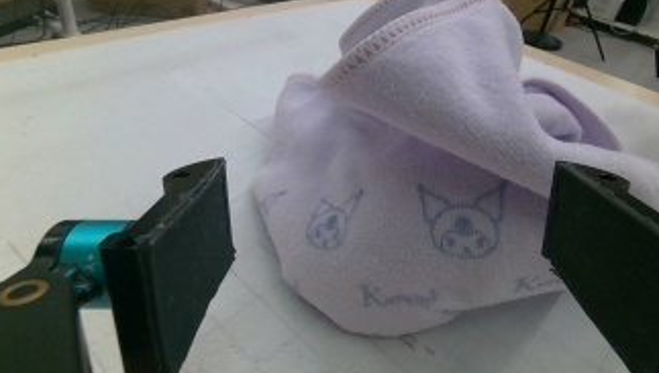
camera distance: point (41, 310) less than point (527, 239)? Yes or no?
yes
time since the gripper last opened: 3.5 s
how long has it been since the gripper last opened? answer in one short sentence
it's been 3.5 s since the gripper last opened.
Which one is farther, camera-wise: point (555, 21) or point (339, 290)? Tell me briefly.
Farther: point (555, 21)
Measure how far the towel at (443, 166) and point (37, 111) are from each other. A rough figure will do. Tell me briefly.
Estimated: 10 inches.
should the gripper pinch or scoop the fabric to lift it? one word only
pinch
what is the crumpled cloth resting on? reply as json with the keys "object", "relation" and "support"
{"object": "cloth", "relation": "on", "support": "white table"}
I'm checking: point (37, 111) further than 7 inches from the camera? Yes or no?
yes
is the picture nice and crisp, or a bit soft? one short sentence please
it's a bit soft, with fine details looking slightly blurry.
